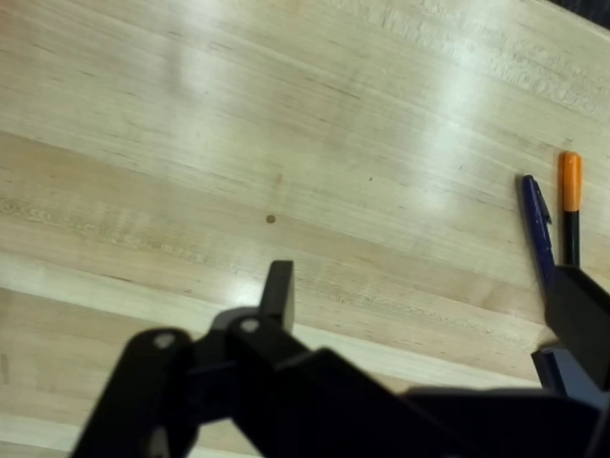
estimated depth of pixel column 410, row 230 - 323 millimeters
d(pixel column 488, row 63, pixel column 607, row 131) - 103 millimeters
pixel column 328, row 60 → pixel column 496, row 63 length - 106 millimeters
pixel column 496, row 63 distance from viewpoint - 286 millimeters
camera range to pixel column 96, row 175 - 296 millimeters
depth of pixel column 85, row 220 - 306 millimeters
